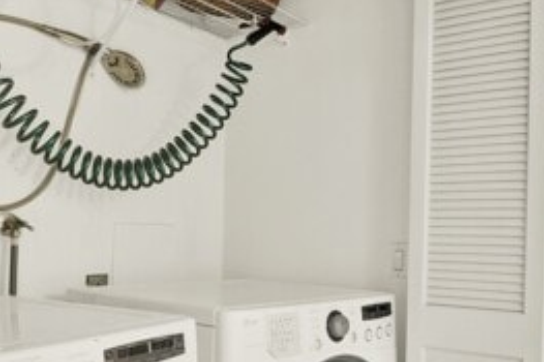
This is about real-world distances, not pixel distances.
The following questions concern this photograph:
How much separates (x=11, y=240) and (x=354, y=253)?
0.97m

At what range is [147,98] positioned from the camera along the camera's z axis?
1965 mm

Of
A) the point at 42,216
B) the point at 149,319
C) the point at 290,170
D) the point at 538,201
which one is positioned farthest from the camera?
the point at 290,170

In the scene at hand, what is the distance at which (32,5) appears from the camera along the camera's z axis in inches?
67.2

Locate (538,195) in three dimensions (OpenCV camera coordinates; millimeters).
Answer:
(717, 36, 1393)

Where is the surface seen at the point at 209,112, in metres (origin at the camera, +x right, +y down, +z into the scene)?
(-0.18, -0.21, 1.92)

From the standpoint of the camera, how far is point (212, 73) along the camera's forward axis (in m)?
2.15

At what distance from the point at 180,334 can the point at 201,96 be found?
1.21 m

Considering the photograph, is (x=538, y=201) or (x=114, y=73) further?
(x=114, y=73)

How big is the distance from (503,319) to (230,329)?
758 mm

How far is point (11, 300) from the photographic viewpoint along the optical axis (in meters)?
1.43

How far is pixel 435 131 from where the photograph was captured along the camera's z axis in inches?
63.6

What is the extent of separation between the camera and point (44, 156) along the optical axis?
1.67m

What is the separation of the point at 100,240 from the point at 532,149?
1303 mm

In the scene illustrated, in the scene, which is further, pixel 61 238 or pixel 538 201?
pixel 61 238

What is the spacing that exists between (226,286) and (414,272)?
0.58m

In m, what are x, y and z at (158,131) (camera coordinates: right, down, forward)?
(-0.35, -0.16, 1.99)

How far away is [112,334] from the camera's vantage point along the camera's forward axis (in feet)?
3.16

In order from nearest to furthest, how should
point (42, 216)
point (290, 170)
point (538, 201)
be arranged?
point (538, 201)
point (42, 216)
point (290, 170)

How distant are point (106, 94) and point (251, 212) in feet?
2.01

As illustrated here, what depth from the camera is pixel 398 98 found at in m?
1.78

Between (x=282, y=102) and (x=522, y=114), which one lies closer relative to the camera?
(x=522, y=114)

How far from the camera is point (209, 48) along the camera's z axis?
2.15 metres
